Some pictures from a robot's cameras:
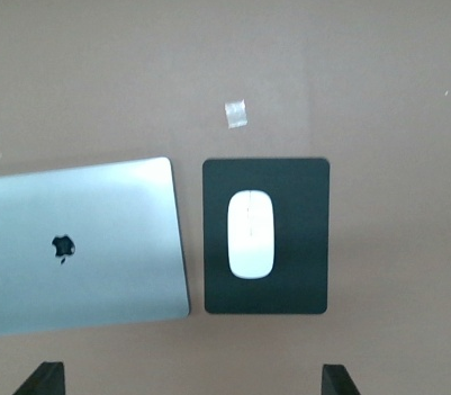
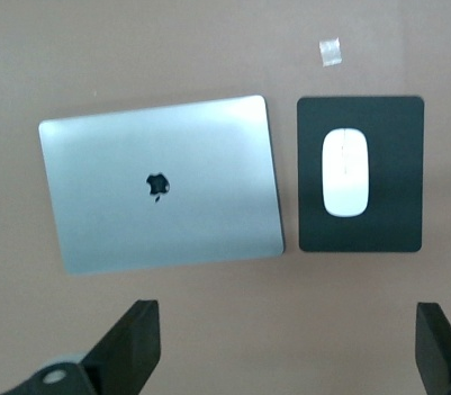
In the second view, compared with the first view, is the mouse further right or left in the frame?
Right
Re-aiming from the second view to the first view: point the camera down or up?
Up
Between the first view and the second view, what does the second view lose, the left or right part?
Right
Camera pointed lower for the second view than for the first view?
Yes
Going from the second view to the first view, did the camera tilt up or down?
Up
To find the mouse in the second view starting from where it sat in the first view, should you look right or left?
Right
